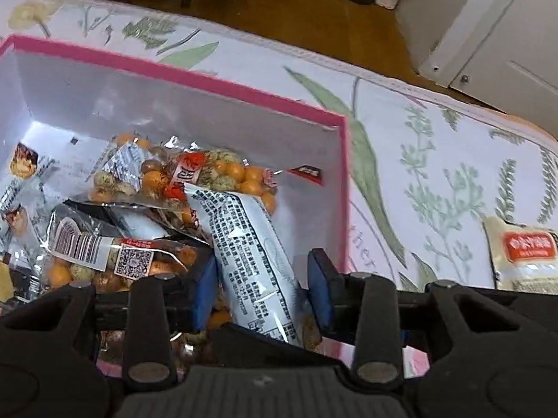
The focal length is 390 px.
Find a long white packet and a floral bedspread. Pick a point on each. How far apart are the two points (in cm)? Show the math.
Long white packet: pixel (262, 290), depth ≈ 13.4 cm
Floral bedspread: pixel (434, 163), depth ≈ 45.1 cm
Difference across the image ≈ 22.0 cm
Depth difference = 45.1 - 13.4 = 31.7 cm
Distance = √(difference across the image² + depth difference²) = √(22.0² + 31.7²) = 38.6 cm
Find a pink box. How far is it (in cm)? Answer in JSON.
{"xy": [34, 85], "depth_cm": 30.6}
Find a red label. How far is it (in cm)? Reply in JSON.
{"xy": [521, 246], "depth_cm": 36.7}
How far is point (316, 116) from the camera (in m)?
0.297
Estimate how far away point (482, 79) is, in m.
1.342
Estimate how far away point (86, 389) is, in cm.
5.2
